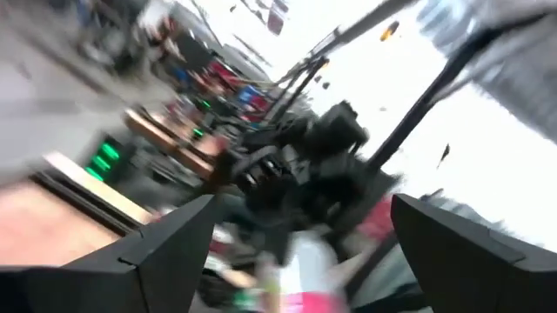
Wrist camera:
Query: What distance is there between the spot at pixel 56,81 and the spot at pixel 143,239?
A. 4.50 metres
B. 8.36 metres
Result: A. 4.50 metres
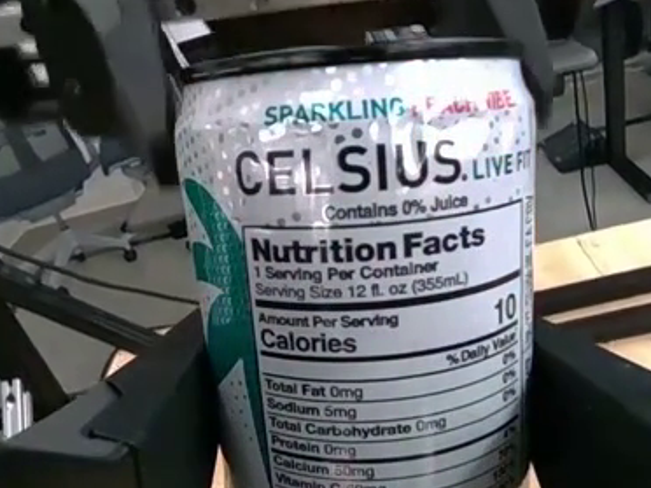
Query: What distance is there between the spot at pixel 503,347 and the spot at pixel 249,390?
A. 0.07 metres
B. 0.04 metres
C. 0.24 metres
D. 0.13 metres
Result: B. 0.04 metres
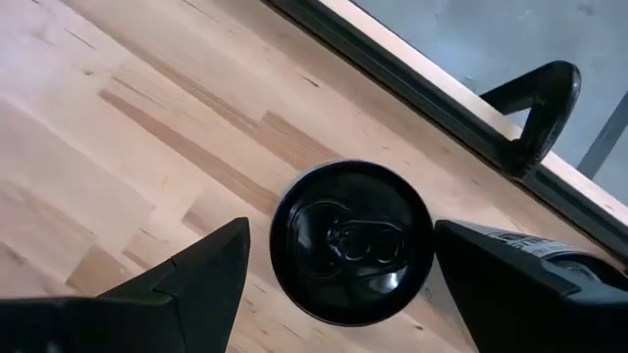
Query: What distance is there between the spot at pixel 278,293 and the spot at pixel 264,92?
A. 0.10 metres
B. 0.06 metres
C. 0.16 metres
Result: C. 0.16 metres
